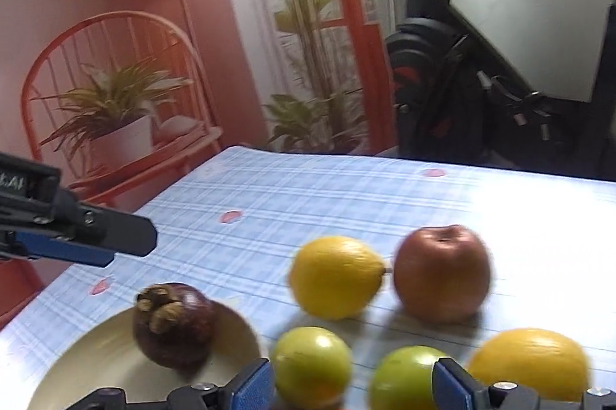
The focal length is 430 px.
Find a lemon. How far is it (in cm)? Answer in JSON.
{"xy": [334, 275], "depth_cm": 26.7}
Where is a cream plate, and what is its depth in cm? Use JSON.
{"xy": [84, 375], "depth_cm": 27.7}
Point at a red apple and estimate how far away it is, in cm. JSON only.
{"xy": [441, 274], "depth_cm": 24.7}
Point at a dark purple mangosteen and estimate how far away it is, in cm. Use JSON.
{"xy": [174, 323], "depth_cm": 24.7}
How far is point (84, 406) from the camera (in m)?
0.08
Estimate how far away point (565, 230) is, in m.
0.33
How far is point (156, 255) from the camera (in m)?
0.42
